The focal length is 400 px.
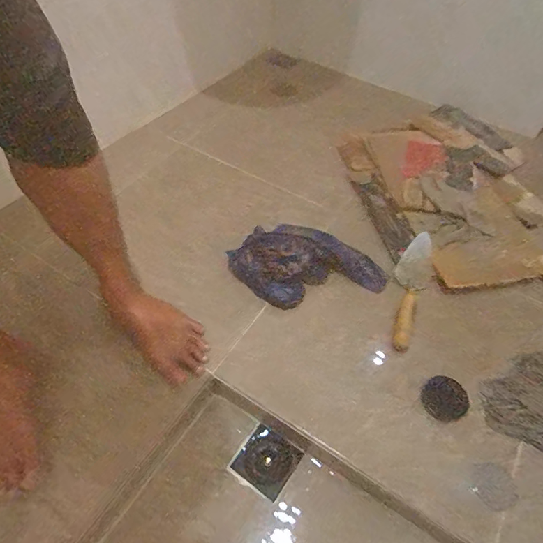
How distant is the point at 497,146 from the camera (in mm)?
1199

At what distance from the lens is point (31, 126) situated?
49.8 centimetres

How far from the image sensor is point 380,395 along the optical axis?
72.5 cm

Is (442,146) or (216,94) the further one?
(216,94)

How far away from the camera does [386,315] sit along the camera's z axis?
0.80 meters

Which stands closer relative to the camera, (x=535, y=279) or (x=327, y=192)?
(x=535, y=279)

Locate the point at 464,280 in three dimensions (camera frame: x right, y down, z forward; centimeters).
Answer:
(41.2, 2.0, 85.1)

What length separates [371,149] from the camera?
1.12 meters

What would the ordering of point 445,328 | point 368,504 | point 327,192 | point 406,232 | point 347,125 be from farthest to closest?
point 347,125
point 327,192
point 406,232
point 445,328
point 368,504

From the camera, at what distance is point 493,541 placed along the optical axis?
1.935ft

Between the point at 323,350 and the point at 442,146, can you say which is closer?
the point at 323,350

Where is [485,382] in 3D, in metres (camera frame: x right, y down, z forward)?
(0.392, 0.204, 0.731)

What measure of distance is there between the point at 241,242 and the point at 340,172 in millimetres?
380

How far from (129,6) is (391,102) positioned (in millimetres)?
807

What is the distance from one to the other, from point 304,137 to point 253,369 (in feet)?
2.42

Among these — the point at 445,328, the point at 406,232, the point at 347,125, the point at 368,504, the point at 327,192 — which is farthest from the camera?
the point at 347,125

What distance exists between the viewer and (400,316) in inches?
30.96

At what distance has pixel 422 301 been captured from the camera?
0.83 m

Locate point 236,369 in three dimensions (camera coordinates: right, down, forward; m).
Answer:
(-0.066, 0.184, 0.748)

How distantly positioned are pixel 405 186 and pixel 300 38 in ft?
2.49

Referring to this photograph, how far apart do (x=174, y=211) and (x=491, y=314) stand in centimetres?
74.2

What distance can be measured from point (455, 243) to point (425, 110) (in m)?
0.54

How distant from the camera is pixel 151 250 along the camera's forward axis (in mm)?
892
